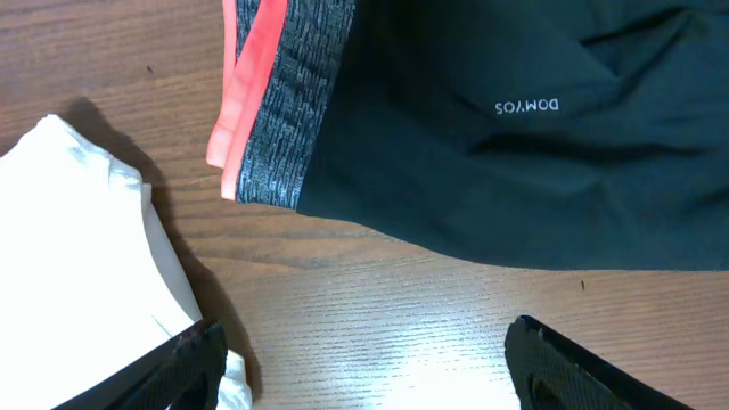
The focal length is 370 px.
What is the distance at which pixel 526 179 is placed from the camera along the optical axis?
0.747ft

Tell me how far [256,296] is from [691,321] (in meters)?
0.281

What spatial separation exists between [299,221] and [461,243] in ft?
0.349

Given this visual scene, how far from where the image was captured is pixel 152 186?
0.821ft

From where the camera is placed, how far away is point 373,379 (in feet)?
0.808

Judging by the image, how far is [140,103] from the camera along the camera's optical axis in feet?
0.818

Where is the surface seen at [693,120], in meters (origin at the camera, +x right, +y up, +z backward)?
(0.199, 0.052, -0.224)

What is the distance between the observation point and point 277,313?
0.816 feet

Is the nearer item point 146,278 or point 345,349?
point 146,278

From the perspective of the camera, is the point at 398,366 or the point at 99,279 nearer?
the point at 99,279

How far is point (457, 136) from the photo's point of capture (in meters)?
0.234

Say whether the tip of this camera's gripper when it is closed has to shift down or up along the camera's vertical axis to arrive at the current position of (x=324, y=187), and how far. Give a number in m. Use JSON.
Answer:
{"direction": "up", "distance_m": 0.045}

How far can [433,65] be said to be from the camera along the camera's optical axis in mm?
235

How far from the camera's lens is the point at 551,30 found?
8.96 inches

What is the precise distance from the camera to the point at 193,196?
249mm

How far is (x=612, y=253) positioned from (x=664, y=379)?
0.092 m

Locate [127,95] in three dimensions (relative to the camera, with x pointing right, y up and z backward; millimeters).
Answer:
(-164, 75, -250)

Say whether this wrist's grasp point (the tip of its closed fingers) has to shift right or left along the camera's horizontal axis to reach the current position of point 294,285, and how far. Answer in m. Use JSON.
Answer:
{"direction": "left", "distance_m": 0.048}

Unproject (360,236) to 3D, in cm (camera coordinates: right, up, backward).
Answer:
(-0.4, -2.0, -24.3)

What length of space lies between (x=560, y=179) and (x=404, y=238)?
0.336ft

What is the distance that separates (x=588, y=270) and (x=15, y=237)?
340 millimetres

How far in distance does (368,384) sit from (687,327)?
207 millimetres

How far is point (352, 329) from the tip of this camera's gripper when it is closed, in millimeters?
159

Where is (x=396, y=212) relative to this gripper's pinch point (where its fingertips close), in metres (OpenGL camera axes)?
(0.020, 0.029, -0.139)

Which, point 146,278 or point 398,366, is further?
point 398,366
